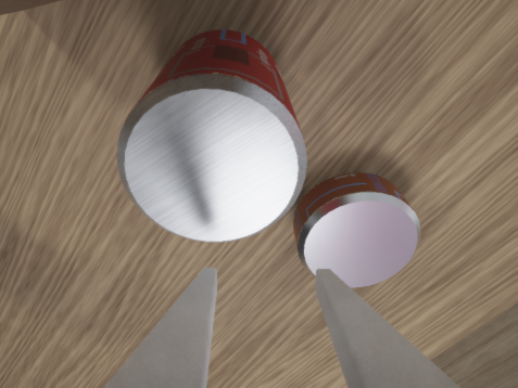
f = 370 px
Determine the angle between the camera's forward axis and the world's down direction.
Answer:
32°.
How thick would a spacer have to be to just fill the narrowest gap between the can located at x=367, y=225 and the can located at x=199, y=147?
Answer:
5.7 centimetres.
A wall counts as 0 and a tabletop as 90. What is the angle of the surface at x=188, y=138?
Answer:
90°.
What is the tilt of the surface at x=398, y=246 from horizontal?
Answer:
0°.
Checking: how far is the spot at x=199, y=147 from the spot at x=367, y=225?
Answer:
15.5 centimetres.
